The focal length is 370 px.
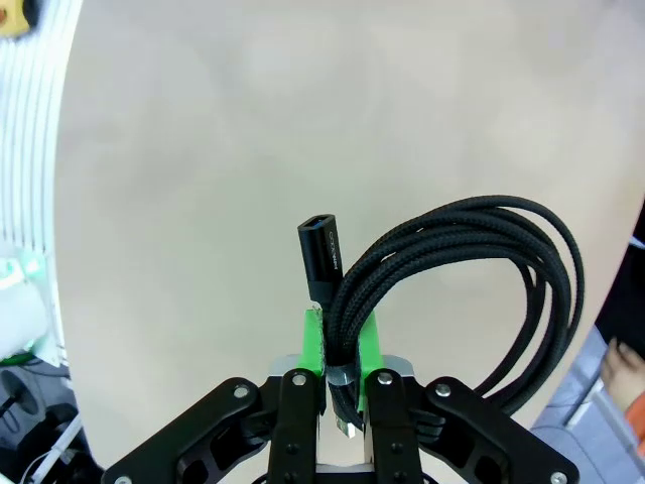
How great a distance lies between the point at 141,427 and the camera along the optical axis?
0.402 metres

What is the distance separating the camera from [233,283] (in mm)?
323

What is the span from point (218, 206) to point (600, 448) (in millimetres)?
2517

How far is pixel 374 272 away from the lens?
0.127 meters

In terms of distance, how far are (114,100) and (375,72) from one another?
22.9 centimetres

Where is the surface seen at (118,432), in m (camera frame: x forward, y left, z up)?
(0.413, 0.286, -0.252)

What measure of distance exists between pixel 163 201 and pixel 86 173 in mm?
93

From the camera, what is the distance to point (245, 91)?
26.9 cm

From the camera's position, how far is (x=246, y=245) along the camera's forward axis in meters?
0.311

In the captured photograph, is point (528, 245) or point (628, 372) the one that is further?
point (628, 372)

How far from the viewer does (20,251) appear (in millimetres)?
482

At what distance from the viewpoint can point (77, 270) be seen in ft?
1.088

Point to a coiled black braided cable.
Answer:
[474,267]

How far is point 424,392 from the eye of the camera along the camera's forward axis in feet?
0.323

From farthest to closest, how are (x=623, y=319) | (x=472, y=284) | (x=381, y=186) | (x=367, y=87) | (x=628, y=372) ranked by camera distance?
1. (x=623, y=319)
2. (x=628, y=372)
3. (x=472, y=284)
4. (x=381, y=186)
5. (x=367, y=87)

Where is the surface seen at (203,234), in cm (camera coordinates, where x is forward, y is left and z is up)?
(31.0, 10.5, 1.5)

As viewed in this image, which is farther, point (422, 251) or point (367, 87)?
point (367, 87)

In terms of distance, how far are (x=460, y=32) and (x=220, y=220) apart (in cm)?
25.5
